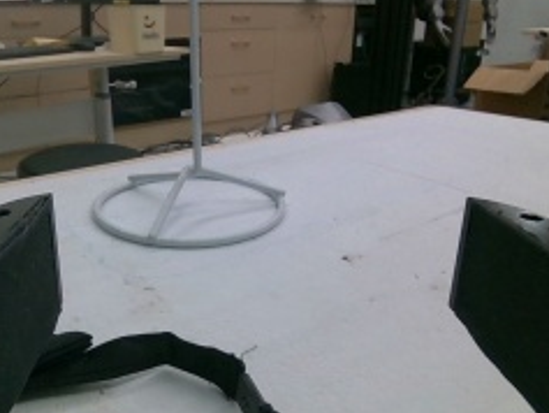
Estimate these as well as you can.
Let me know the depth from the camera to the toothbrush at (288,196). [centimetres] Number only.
Toothbrush not visible
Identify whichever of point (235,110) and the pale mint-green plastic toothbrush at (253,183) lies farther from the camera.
Not found
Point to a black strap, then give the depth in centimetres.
(195,356), 19.1 cm
